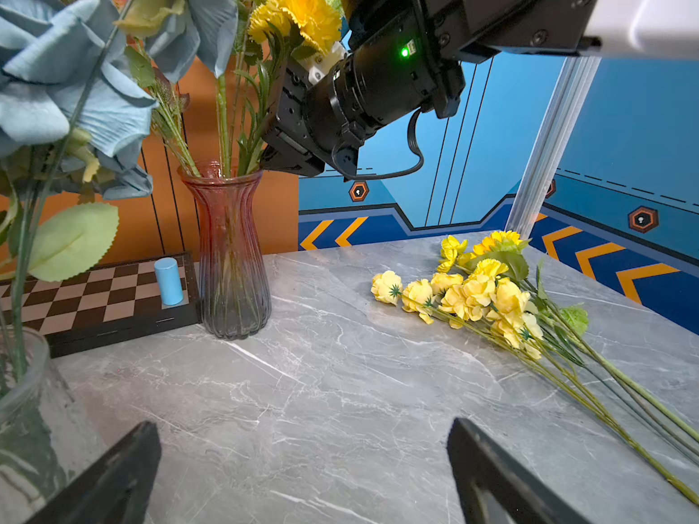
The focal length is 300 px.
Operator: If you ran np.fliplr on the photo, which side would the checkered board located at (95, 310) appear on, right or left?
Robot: right
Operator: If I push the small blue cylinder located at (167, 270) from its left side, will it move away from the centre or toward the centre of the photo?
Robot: toward the centre
